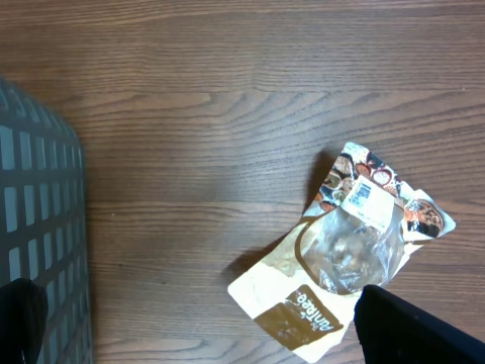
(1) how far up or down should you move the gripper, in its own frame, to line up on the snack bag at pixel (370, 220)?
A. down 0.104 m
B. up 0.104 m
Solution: A.
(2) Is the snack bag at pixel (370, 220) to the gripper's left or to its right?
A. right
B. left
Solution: A.
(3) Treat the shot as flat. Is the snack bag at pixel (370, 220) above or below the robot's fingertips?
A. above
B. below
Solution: A.
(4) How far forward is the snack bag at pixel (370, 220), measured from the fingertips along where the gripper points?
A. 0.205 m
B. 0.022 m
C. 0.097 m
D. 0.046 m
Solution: A.
